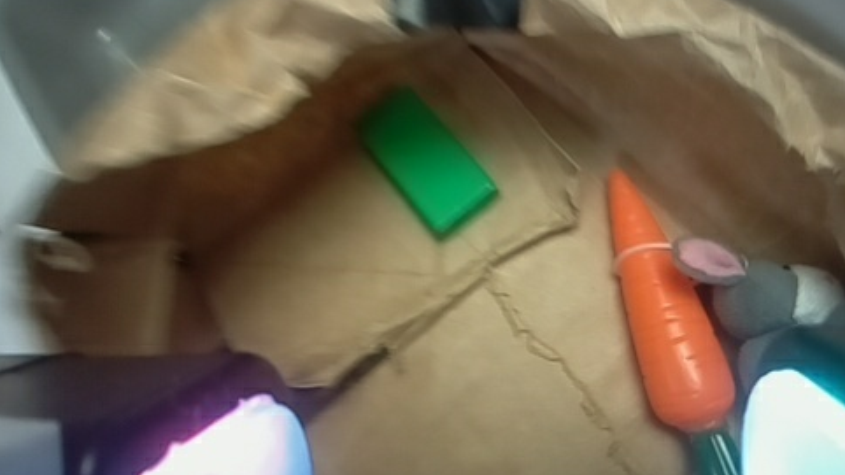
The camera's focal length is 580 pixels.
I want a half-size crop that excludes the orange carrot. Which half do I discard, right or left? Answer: right
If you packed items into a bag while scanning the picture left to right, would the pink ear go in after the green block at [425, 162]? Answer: yes
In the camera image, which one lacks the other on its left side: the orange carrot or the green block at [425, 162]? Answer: the green block
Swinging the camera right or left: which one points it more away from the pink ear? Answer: left
